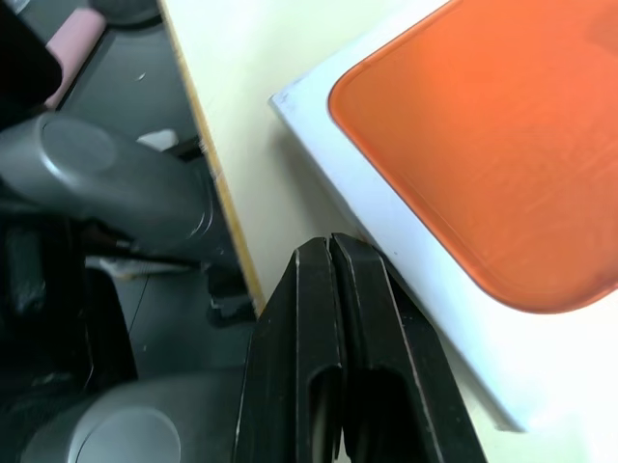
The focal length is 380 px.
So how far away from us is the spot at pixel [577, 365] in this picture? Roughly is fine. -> Maybe 0.07 m.
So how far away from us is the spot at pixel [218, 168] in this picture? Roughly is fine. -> Maybe 0.13 m.
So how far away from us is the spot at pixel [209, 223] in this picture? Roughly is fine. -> Maybe 0.41 m.
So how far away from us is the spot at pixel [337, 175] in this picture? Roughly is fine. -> Maybe 0.09 m.
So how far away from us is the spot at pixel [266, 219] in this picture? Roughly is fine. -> Maybe 0.12 m.
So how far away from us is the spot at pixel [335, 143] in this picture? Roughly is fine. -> Maybe 0.10 m.
